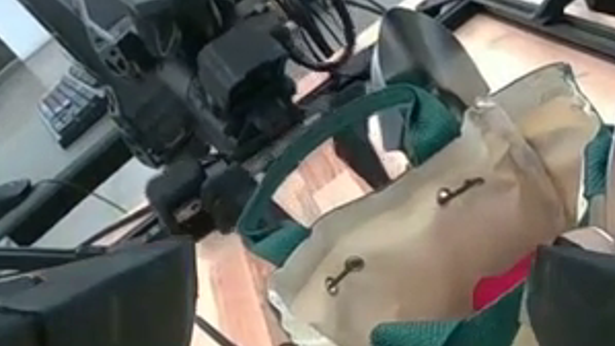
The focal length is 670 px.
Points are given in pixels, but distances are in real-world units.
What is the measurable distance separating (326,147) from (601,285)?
646 millimetres

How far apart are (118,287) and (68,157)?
3.473 feet

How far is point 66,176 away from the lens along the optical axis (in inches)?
40.64

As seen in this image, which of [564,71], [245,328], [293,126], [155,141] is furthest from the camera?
[155,141]

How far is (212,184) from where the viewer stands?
1.342 feet

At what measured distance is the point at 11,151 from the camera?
129.6cm

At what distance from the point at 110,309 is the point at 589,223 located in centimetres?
21.7

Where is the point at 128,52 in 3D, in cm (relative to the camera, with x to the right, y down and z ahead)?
(-12.9, -8.7, 48.1)

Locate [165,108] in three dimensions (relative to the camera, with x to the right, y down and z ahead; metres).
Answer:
(-0.141, -0.065, 0.667)

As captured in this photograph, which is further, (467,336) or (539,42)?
(539,42)

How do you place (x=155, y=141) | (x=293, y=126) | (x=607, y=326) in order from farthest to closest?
(x=155, y=141) > (x=293, y=126) > (x=607, y=326)

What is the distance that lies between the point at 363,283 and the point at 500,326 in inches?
4.79

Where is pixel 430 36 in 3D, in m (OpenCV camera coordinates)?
(0.065, -0.072, 0.351)

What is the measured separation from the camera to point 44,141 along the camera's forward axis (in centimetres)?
122.7

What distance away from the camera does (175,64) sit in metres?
0.460

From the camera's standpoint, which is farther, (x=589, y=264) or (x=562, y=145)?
(x=562, y=145)

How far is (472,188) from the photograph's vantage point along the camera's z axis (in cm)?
36.2

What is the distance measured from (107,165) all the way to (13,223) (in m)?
0.164

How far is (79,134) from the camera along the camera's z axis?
1.131 meters

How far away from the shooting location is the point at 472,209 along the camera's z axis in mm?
366

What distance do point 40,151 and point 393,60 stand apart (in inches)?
38.42

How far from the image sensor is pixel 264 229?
35.7 cm
